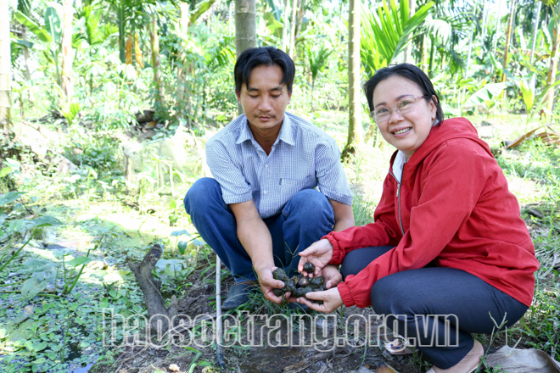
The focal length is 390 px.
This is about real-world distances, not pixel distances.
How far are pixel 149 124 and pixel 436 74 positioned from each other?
307 inches

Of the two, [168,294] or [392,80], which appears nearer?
[392,80]

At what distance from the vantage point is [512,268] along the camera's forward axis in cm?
128

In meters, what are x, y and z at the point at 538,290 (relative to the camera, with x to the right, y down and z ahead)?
(1.17, 0.47, 1.78)

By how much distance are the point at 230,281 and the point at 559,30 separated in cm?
781

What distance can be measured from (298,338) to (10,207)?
8.67 feet

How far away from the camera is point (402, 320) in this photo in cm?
129

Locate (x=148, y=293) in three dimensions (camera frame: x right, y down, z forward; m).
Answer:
(-0.63, 0.51, 1.88)

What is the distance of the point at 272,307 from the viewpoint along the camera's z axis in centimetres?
184

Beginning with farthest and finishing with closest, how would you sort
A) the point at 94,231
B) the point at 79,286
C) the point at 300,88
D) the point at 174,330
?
the point at 300,88 → the point at 94,231 → the point at 79,286 → the point at 174,330

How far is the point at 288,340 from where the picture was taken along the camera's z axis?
66.6 inches

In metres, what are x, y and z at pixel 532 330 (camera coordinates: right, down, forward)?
(1.02, 0.58, 1.58)

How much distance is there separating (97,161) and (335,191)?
11.3 ft

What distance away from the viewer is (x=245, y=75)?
5.74ft

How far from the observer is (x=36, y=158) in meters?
3.99

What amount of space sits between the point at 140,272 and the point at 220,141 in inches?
29.5

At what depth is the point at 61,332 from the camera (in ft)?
5.72

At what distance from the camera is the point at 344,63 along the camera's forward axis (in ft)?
30.8

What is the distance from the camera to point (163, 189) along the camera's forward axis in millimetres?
3773

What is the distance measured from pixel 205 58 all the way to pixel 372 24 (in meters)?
2.95

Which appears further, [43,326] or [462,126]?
[43,326]

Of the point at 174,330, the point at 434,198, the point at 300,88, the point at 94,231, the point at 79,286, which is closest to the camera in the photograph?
the point at 434,198

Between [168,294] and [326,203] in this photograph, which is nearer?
[326,203]
